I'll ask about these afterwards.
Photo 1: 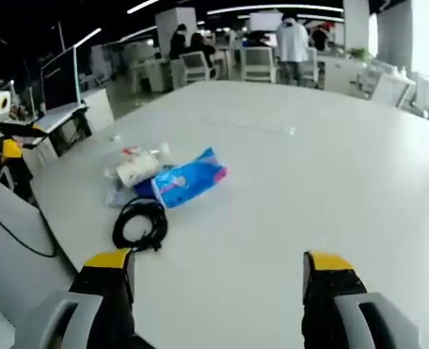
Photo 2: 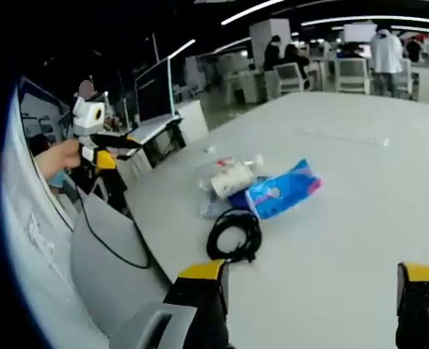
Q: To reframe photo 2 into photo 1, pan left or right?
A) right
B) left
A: A
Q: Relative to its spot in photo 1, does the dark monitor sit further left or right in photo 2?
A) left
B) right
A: B
